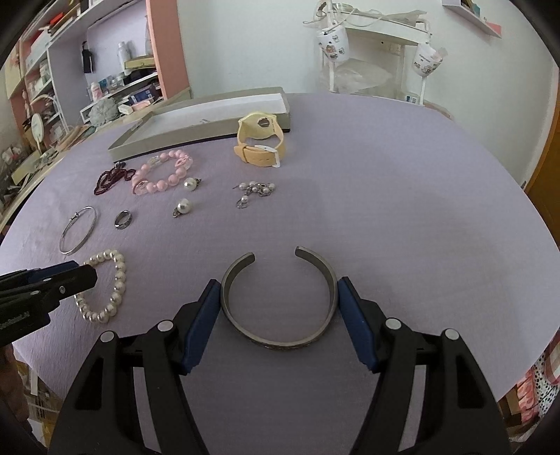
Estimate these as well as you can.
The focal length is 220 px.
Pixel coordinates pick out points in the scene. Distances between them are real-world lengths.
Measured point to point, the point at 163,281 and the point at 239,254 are 6 centimetres apart.
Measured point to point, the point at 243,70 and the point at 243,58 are 6 centimetres apart.
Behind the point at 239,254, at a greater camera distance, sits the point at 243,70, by 59 centimetres.
